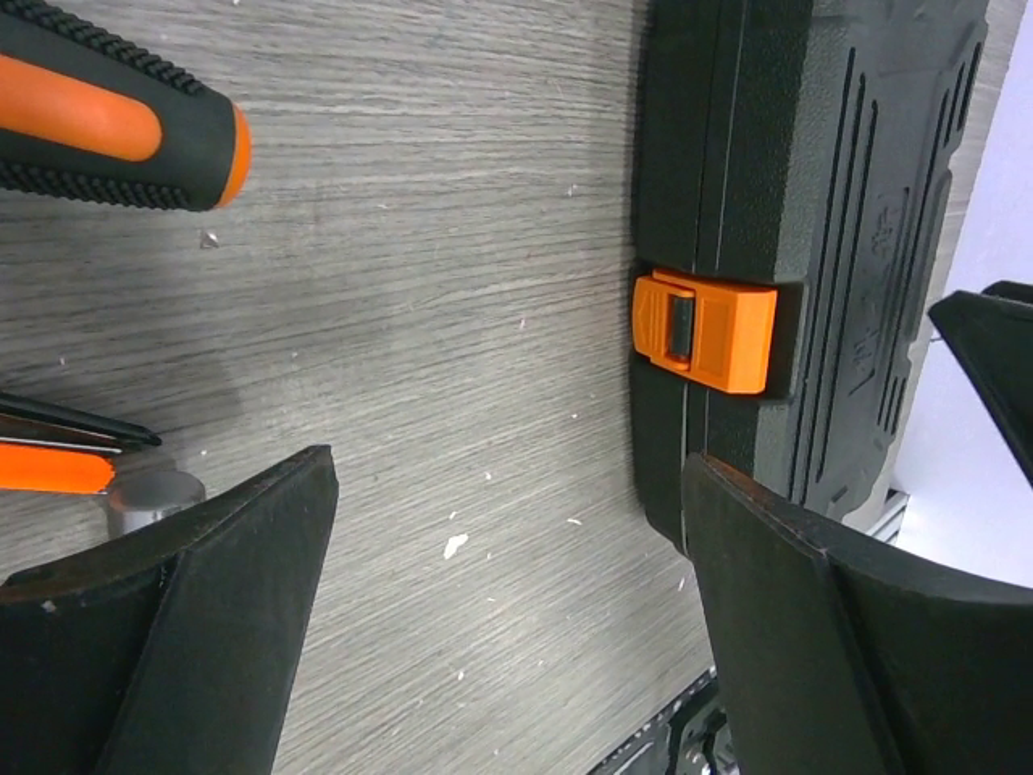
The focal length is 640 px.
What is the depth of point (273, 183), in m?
0.15
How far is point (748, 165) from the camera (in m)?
0.19
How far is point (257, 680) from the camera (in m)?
0.10
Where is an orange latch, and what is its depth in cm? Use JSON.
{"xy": [702, 331], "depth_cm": 22.3}
